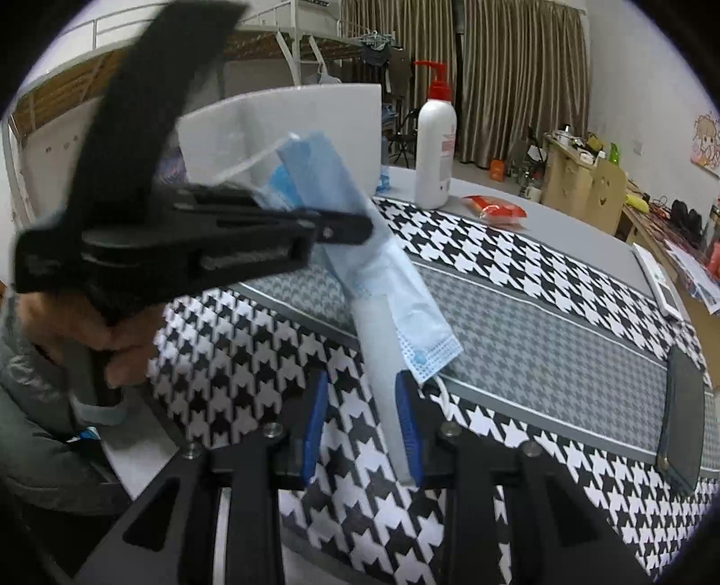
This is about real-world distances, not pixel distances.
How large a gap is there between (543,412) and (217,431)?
205 millimetres

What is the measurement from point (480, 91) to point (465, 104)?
29.0 cm

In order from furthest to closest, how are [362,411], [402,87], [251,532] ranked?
1. [402,87]
2. [362,411]
3. [251,532]

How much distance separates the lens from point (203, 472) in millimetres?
54

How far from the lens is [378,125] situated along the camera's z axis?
26.1 centimetres

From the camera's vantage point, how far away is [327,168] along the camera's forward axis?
12.9 centimetres

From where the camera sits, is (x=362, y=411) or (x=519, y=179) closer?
(x=362, y=411)

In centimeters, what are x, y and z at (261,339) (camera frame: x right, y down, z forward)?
(-7.2, 2.4, 19.0)

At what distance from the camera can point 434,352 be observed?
0.148 metres

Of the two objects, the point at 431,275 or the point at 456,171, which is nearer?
the point at 431,275

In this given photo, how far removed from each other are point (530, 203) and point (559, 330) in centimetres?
29.6

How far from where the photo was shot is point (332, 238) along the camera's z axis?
0.466 feet

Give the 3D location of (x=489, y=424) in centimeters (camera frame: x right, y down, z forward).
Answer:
(7.6, 6.9, 13.9)

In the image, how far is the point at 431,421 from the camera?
0.267 feet

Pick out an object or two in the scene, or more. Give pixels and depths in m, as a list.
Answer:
- mask (383, 279): 0.168 m

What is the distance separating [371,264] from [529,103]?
3.727 m

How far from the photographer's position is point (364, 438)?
0.456 ft

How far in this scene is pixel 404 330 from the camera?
0.156 metres
